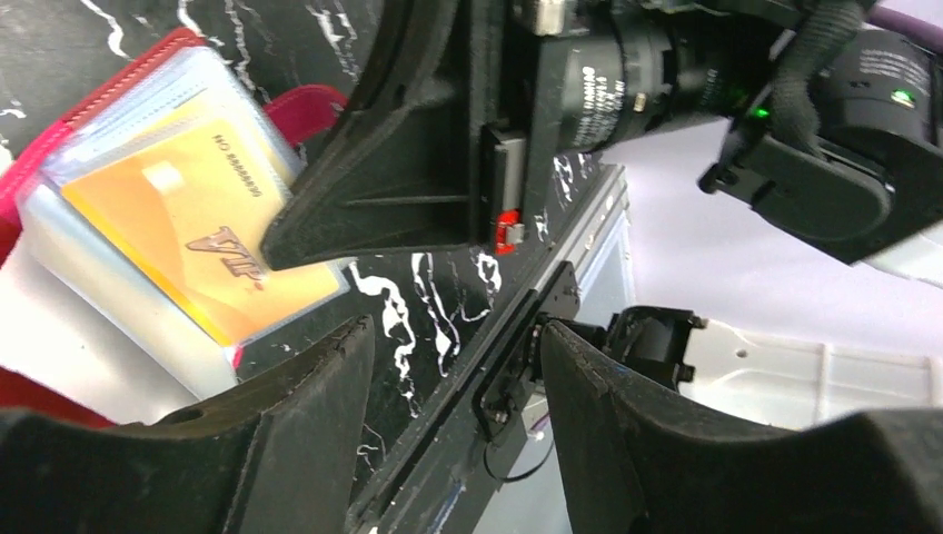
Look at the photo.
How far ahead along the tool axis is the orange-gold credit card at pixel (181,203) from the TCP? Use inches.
approximately 1.5in
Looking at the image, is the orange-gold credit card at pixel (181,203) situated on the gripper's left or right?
left
